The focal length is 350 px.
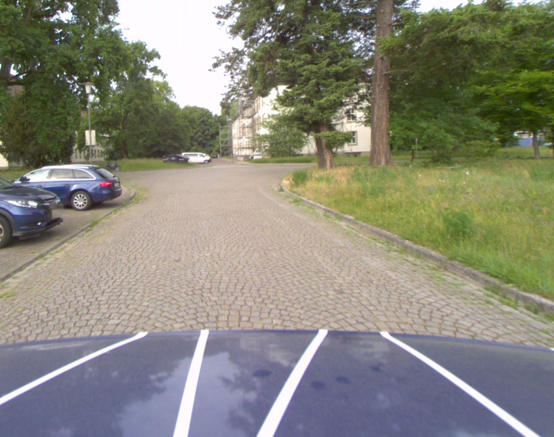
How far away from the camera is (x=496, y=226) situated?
22.6 ft

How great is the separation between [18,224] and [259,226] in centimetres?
497

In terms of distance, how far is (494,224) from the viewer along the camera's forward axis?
7.16 meters

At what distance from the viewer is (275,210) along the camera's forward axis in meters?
10.8

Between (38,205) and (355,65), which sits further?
(355,65)

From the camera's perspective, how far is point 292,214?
1011cm

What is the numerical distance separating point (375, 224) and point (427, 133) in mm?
11183

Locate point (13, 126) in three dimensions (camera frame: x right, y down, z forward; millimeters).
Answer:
(-33476, -11203, 37781)

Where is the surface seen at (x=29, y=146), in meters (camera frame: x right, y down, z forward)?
(-30.19, -8.30, 37.14)

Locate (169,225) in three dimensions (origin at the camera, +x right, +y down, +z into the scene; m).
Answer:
(-2.62, 0.20, 8.27)

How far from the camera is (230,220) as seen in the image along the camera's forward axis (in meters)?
9.04

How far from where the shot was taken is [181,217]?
952cm

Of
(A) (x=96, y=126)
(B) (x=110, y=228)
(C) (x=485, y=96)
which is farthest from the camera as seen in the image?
(A) (x=96, y=126)

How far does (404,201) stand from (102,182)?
8592mm

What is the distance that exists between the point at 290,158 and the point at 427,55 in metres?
29.6

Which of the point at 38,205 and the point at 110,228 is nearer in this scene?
the point at 38,205

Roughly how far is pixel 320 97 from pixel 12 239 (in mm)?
15765

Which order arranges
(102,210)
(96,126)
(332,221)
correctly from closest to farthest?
(332,221), (102,210), (96,126)

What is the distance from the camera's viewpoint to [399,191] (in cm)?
1105

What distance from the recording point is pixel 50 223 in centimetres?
633

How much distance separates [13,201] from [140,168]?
35.2 m

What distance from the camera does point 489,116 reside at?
28946 millimetres

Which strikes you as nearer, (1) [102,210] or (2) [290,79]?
(1) [102,210]
